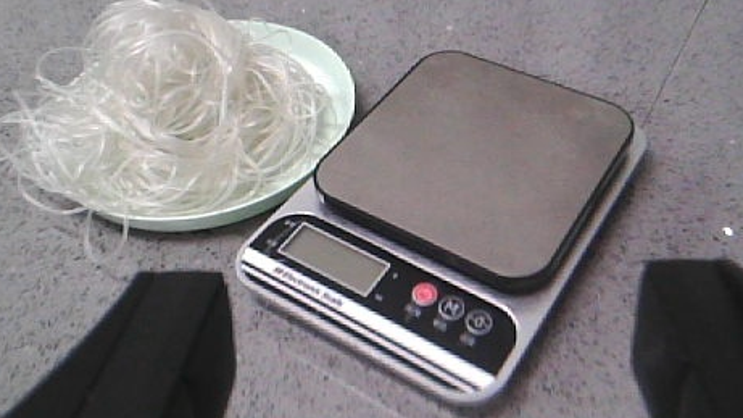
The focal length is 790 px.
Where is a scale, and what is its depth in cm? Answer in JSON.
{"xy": [429, 247], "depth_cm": 38.5}
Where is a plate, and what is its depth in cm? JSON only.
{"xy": [318, 60], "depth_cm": 52.5}
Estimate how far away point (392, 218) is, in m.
0.395
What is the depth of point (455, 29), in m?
0.577
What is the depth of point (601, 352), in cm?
37.5
